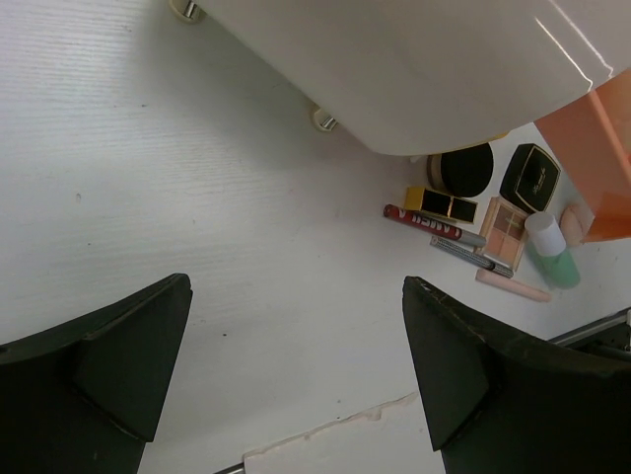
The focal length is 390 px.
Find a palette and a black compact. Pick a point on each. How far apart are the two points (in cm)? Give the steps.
Palette: pixel (503, 229), depth ≈ 42.9 cm
Black compact: pixel (530, 178), depth ≈ 42.2 cm
Offset across the image ≈ 6.3 cm
Depth offset = 42.9 - 42.2 = 0.7 cm
Total distance = √(offset across the image² + depth offset²) = √(6.3² + 0.7²) = 6.3 cm
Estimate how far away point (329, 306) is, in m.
0.350
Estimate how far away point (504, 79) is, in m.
0.142
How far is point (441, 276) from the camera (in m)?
0.406
